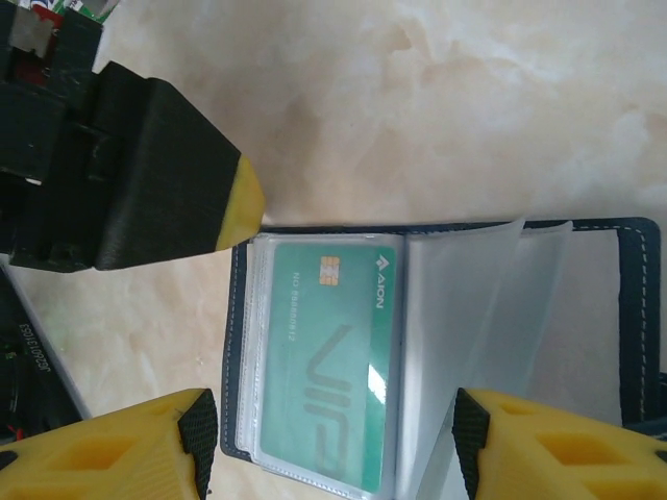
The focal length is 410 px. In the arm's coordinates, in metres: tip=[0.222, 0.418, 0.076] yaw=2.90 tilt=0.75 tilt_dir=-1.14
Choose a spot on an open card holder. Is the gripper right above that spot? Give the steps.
Open card holder: at (638, 313)
Spot straight below the gripper: (414, 373)
Gap right in the image ≈ 0.065 m
Gap up in the image ≈ 0.021 m
Image right, in the arm's axes = (cos(yaw), sin(yaw)) = (cos(2.90), sin(2.90)) = (-0.971, 0.239)
Image up, in the arm's axes = (-sin(yaw), cos(yaw)) = (-0.239, -0.971)
Move = gap right × image right + gap up × image up = 0.065 × (-0.971, 0.239) + 0.021 × (-0.239, -0.971) = (-0.068, -0.005) m
Goal = tip + move = (0.222, 0.418) + (-0.068, -0.005) = (0.154, 0.413) m
Length of the move = √((-0.068)² + (-0.005)²) = 0.068 m
Lined up (within 0.02 m)? 0.068 ≥ 0.02, so no
